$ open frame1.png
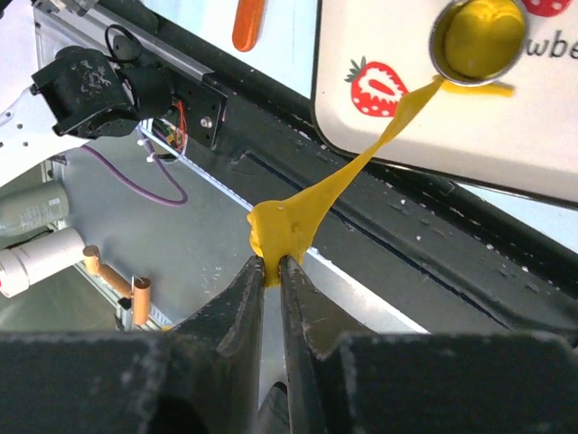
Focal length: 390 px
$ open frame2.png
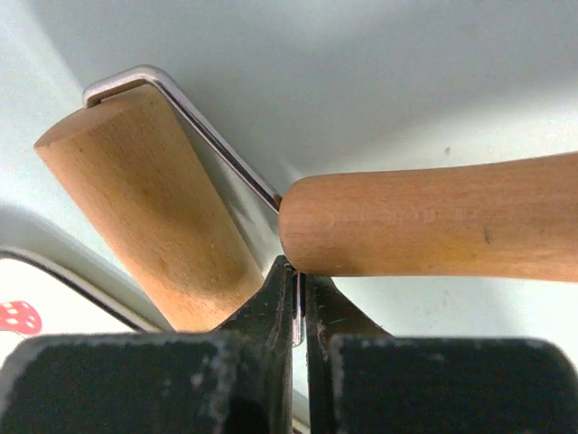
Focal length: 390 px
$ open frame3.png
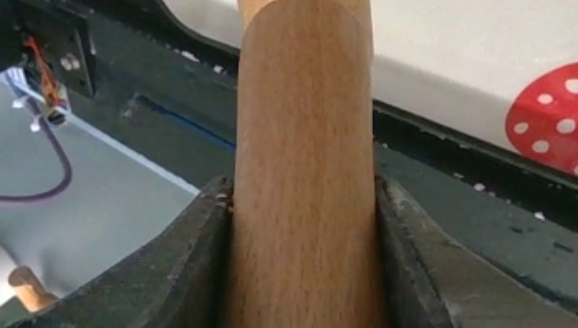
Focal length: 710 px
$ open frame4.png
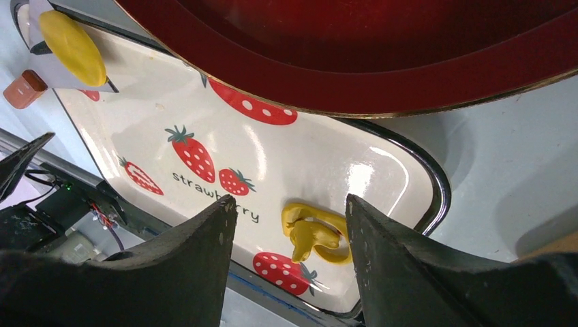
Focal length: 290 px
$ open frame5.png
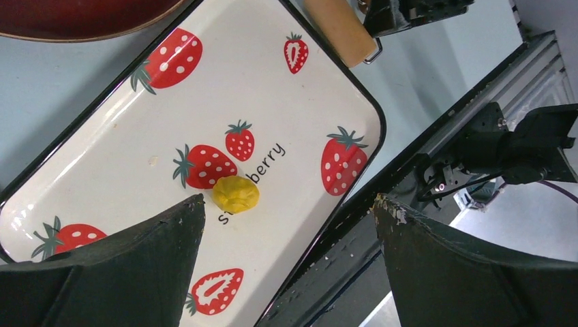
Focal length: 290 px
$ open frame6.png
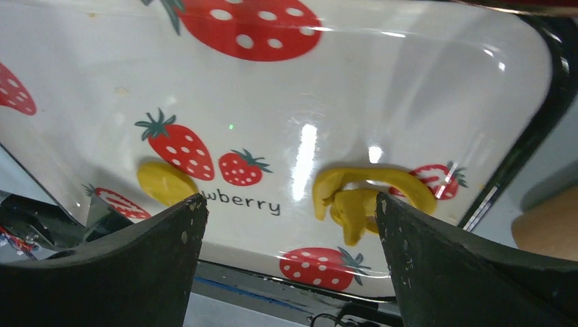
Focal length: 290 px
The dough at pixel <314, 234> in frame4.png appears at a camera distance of 23.8 centimeters.
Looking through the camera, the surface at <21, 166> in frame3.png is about 77.1 centimeters away.
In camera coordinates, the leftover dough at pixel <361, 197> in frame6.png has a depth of 18.5 centimeters.
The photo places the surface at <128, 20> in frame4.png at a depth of 18.9 centimeters.
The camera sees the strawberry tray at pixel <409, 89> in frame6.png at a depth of 13.6 centimeters.
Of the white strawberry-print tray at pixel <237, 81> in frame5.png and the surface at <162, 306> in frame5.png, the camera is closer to the surface at <162, 306> in frame5.png.
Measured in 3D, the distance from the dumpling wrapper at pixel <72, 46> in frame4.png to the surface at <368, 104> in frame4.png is 21.5 centimeters.
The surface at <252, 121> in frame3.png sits 13.1 centimeters from the camera.
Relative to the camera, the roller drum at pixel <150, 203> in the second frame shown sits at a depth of 11.6 centimeters.
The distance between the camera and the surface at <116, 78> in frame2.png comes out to 13.2 centimeters.
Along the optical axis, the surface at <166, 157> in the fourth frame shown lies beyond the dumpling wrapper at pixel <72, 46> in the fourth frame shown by 8.9 centimeters.
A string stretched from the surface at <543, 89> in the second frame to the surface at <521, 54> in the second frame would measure 1.1 centimeters.
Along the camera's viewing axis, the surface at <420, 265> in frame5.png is 9.6 centimeters out.
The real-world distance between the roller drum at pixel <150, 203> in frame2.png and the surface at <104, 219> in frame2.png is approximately 1.5 centimeters.
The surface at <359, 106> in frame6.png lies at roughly 15.0 centimeters from the camera.
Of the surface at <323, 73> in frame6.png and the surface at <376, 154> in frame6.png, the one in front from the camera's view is the surface at <323, 73> in frame6.png.
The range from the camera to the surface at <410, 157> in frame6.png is 16.4 centimeters.
